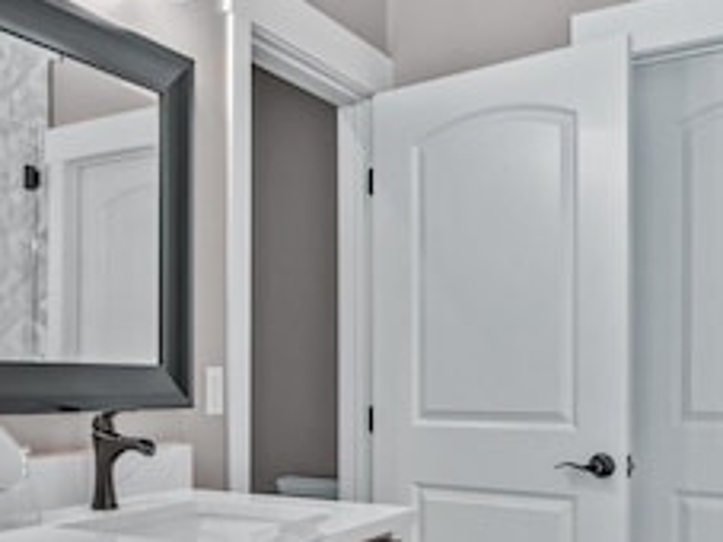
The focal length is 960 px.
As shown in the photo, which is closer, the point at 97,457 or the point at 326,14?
the point at 97,457

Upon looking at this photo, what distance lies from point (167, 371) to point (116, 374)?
166 mm

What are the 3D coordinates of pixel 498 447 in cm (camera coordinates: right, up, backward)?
(36, -49, -278)

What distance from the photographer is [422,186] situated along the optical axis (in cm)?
297

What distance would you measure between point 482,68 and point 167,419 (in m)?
1.50

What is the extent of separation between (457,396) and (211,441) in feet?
2.93

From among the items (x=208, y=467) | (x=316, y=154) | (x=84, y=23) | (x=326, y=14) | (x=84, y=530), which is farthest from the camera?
(x=316, y=154)

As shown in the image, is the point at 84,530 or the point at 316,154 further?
the point at 316,154

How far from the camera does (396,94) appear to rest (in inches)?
119

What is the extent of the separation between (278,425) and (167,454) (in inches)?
58.2

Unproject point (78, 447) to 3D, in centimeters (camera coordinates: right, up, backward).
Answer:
(-54, -34, -177)

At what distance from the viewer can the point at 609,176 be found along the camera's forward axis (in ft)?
8.88

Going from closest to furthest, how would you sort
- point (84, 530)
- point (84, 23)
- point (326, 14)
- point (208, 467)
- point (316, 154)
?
point (84, 530) → point (84, 23) → point (208, 467) → point (326, 14) → point (316, 154)

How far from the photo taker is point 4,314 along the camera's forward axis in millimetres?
1595

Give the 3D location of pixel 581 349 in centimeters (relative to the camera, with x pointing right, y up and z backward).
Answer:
(55, -21, -269)

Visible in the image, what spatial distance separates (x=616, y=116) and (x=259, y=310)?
1397mm

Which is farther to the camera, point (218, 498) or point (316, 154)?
point (316, 154)

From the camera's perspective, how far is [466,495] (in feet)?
9.24

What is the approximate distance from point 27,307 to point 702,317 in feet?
6.25

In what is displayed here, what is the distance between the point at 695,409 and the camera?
283 cm

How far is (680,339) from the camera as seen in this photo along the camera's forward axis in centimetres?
287

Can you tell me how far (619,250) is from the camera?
2677mm

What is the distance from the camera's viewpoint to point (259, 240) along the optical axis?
11.6 ft
